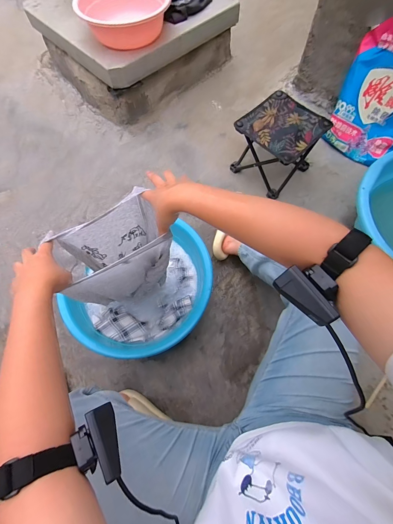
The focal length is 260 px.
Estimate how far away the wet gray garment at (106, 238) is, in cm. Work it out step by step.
Opposite edges: (59, 291), (169, 232)
Actual size ≈ 29.6 cm
Apparent size = sqrt((169 - 59)^2 + (291 - 232)^2) = 125 px
Depth = focal length * actual size / apparent size = 260 * 29.6 / 125 = 61.6 cm
